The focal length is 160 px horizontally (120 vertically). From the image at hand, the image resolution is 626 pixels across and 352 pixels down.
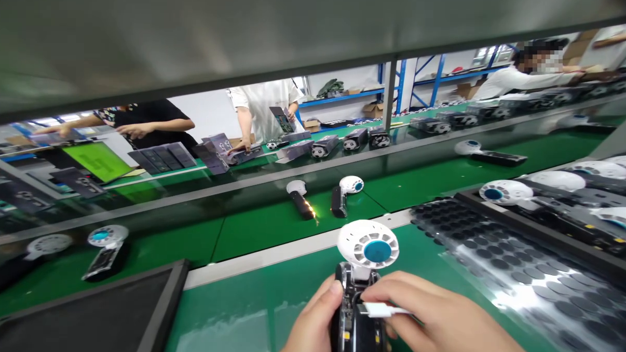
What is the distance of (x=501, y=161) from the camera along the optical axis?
526 millimetres

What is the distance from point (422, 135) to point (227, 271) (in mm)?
1218

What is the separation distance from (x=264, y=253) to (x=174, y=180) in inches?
42.08

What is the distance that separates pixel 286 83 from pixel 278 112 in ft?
1.089

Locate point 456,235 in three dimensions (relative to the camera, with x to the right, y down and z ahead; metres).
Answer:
(0.246, 0.136, 0.286)

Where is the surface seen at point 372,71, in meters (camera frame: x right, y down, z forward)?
(0.992, -2.342, 2.905)

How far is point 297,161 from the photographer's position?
35.46 inches

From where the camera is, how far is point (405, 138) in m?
3.991

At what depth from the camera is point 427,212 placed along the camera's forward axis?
1.131 ft

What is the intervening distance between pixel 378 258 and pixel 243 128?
106.5 cm

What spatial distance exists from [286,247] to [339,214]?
0.147 metres

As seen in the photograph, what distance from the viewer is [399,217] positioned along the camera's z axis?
0.357 metres

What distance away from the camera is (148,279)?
27.7 cm

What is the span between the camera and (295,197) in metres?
0.434

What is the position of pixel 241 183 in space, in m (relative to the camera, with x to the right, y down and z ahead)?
(-0.415, 0.061, 0.925)

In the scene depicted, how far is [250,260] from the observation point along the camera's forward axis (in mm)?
298

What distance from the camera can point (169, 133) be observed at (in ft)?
3.916

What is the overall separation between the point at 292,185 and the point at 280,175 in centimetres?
63.2
